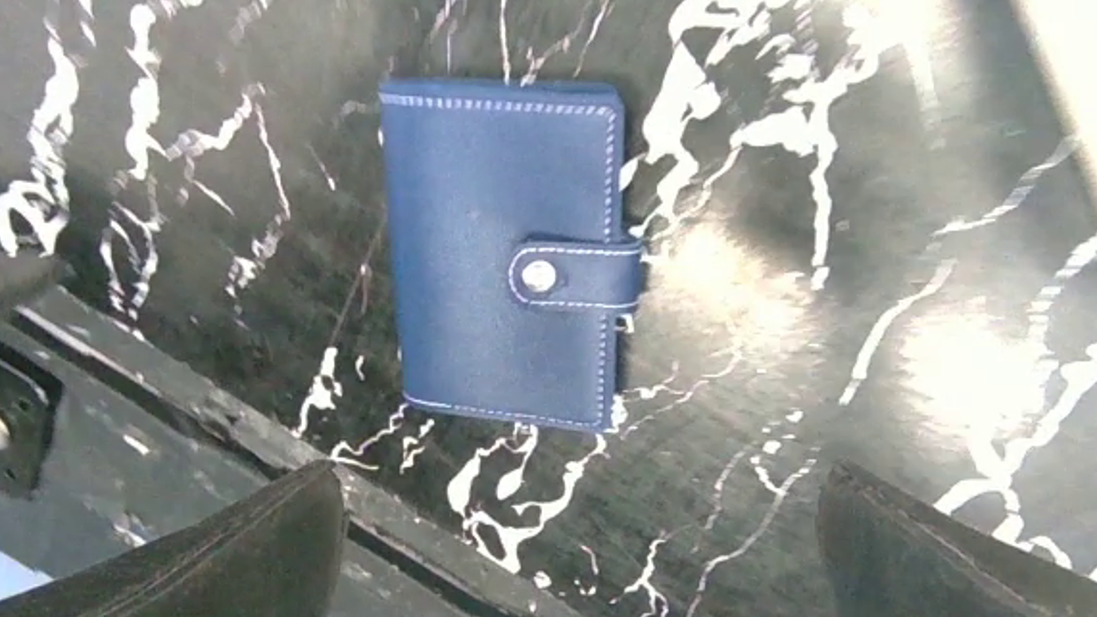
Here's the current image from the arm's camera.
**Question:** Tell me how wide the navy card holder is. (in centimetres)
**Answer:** 8.0 centimetres

